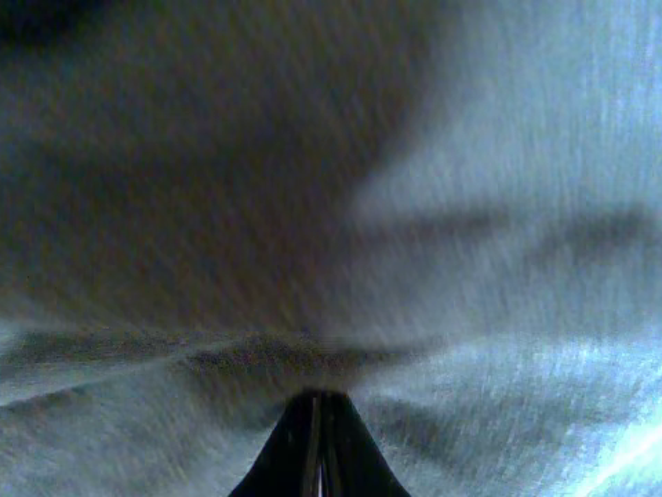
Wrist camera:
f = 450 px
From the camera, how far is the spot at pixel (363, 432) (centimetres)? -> Approximately 7.2 centimetres
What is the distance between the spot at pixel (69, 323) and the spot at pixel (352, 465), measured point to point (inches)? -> Approximately 2.4 inches
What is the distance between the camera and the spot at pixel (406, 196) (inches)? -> Approximately 3.0 inches
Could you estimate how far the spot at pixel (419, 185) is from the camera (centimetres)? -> Approximately 7.5 centimetres
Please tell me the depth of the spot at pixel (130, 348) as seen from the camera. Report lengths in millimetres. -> Approximately 88 millimetres
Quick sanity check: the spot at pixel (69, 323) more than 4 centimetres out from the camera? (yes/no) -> Yes
